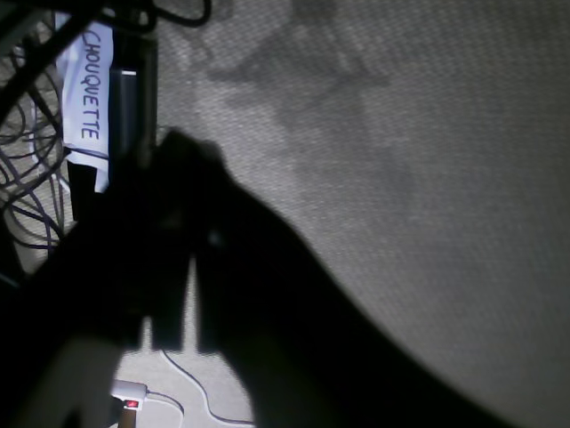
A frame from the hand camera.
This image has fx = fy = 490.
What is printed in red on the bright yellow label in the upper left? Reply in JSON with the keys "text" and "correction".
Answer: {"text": "CHOUQUETTE", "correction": "The label is white with dark lettering, not bright yellow with red lettering."}
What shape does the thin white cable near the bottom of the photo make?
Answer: It makes a loose, wavy curve.
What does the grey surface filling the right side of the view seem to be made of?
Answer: It seems to be made of a woven, fabric-like material.
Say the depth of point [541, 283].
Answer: 21.1 in
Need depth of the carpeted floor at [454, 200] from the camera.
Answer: 18.6 in
